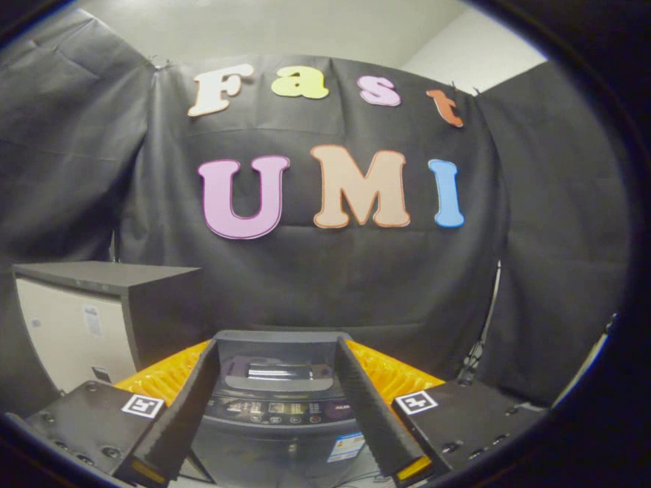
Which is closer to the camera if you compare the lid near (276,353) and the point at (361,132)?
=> The lid near (276,353)
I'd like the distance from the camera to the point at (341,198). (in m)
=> 0.789 meters
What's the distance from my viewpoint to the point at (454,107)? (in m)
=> 0.906 meters
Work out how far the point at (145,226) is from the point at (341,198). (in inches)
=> 26.6 inches
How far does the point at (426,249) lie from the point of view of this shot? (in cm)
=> 85.0 centimeters
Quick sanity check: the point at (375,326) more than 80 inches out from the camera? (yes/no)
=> No
